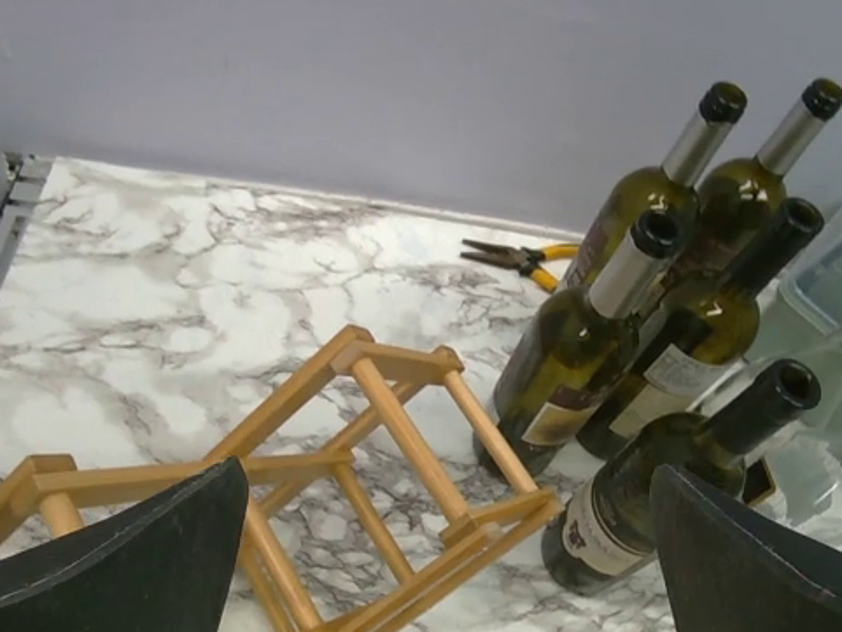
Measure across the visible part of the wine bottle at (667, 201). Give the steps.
True size: about 5.8 cm
Opposite edges: (635, 170), (689, 223)
Apparent size = sqrt((689 - 635)^2 + (223 - 170)^2) = 76 px
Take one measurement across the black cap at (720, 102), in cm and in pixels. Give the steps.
True size: about 2.9 cm
Opposite edges: (701, 101), (746, 104)
Apparent size = sqrt((746 - 701)^2 + (104 - 101)^2) = 45 px
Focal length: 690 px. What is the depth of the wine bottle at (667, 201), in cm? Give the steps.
Distance from the camera = focal length * true size / apparent size = 690 * 5.8 / 76 = 52.7 cm
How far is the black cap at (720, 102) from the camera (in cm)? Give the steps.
Distance from the camera = focal length * true size / apparent size = 690 * 2.9 / 45 = 44.5 cm
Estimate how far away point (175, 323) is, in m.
0.597
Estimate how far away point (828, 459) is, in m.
0.463
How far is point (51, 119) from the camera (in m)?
0.629
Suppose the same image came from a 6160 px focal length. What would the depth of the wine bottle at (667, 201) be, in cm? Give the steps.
Distance from the camera = focal length * true size / apparent size = 6160 * 5.8 / 76 = 470.1 cm
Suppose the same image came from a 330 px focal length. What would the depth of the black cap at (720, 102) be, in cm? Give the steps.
Distance from the camera = focal length * true size / apparent size = 330 * 2.9 / 45 = 21.3 cm
